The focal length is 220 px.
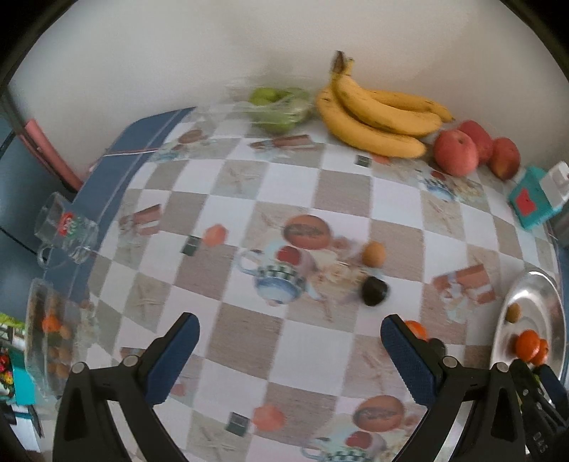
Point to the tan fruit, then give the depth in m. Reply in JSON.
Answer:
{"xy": [373, 253], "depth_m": 0.196}

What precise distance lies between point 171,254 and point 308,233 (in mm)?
168

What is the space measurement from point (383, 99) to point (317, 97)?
98 mm

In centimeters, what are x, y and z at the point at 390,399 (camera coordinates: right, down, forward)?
(9.7, 14.2, 15.5)

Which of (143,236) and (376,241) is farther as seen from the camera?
(143,236)

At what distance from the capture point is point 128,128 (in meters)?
0.435

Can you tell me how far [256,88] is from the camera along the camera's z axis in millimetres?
331

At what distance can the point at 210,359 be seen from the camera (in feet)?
0.618

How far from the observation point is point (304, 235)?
0.233 metres

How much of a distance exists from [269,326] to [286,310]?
0.074 feet

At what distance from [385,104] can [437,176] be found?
0.425 feet

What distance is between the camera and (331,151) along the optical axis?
28.1cm

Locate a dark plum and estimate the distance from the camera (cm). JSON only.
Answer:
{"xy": [374, 291], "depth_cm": 18.3}

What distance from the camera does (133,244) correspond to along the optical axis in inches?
10.03

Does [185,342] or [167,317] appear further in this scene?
[167,317]

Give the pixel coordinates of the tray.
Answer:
[533,302]

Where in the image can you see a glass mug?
(66,231)

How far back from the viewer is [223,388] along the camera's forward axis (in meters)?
0.175

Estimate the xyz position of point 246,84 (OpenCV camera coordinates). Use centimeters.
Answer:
(-8.1, -32.5, 33.2)

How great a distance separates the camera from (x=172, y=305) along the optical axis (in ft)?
0.705

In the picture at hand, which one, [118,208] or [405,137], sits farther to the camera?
[118,208]
